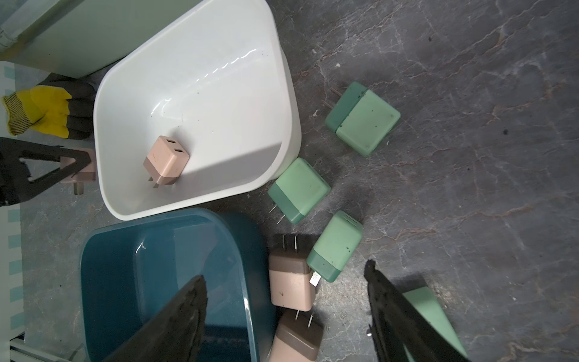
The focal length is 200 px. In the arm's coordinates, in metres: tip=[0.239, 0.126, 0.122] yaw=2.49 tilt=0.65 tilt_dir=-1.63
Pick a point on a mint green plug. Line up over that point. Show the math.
Mint green plug: at (362, 118)
Where the gripper would land: (321, 251)
Offset right in the picture ≈ 0.031 m
Offset up in the picture ≈ 0.099 m
Picture right, in the arm's axes = (cos(yaw), sin(yaw)) = (cos(2.49), sin(2.49)) = (-0.795, 0.606)
Picture up, in the arm's axes = (-sin(yaw), cos(yaw)) = (-0.606, -0.795)
Move = offset right × picture right + offset up × picture up = 0.031 × (-0.795, 0.606) + 0.099 × (-0.606, -0.795) = (-0.085, -0.060) m
Goal = tip + move = (0.239, 0.126) + (-0.085, -0.060) = (0.154, 0.066) m
Distance to move = √((-0.085)² + (-0.060)²) = 0.104 m
Lined up before moving (within 0.02 m)? 0.104 ≥ 0.02, so no
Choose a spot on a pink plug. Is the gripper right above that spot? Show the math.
Pink plug: at (167, 157)
Where the gripper would land: (321, 251)
Offset right in the picture ≈ -0.196 m
Offset up in the picture ≈ 0.083 m
Picture right, in the arm's axes = (cos(yaw), sin(yaw)) = (cos(2.49), sin(2.49)) = (-0.795, 0.606)
Picture up, in the arm's axes = (-sin(yaw), cos(yaw)) = (-0.606, -0.795)
Move = offset right × picture right + offset up × picture up = -0.196 × (-0.795, 0.606) + 0.083 × (-0.606, -0.795) = (0.106, -0.185) m
Goal = tip + move = (0.239, 0.126) + (0.106, -0.185) = (0.345, -0.059) m
Distance to move = √(0.106² + (-0.185)²) = 0.213 m
Lined up (within 0.02 m)? 0.213 ≥ 0.02, so no
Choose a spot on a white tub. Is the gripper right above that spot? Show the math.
White tub: at (202, 87)
Where the gripper would land: (321, 251)
Offset right in the picture ≈ -0.165 m
Offset up in the picture ≈ 0.170 m
Picture right, in the arm's axes = (cos(yaw), sin(yaw)) = (cos(2.49), sin(2.49)) = (-0.795, 0.606)
Picture up, in the arm's axes = (-sin(yaw), cos(yaw)) = (-0.606, -0.795)
Move = offset right × picture right + offset up × picture up = -0.165 × (-0.795, 0.606) + 0.170 × (-0.606, -0.795) = (0.028, -0.235) m
Goal = tip + move = (0.239, 0.126) + (0.028, -0.235) = (0.267, -0.109) m
Distance to move = √(0.028² + (-0.235)²) = 0.237 m
Lined up (within 0.02 m)? 0.237 ≥ 0.02, so no
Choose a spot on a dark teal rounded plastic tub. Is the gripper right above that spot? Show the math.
Dark teal rounded plastic tub: at (141, 258)
Where the gripper would land: (321, 251)
Offset right in the picture ≈ -0.284 m
Offset up in the picture ≈ -0.052 m
Picture right, in the arm's axes = (cos(yaw), sin(yaw)) = (cos(2.49), sin(2.49)) = (-0.795, 0.606)
Picture up, in the arm's axes = (-sin(yaw), cos(yaw)) = (-0.606, -0.795)
Move = offset right × picture right + offset up × picture up = -0.284 × (-0.795, 0.606) + (-0.052) × (-0.606, -0.795) = (0.257, -0.131) m
Goal = tip + move = (0.239, 0.126) + (0.257, -0.131) = (0.496, -0.005) m
Distance to move = √(0.257² + (-0.131)²) = 0.288 m
Lined up (within 0.02 m)? 0.288 ≥ 0.02, so no
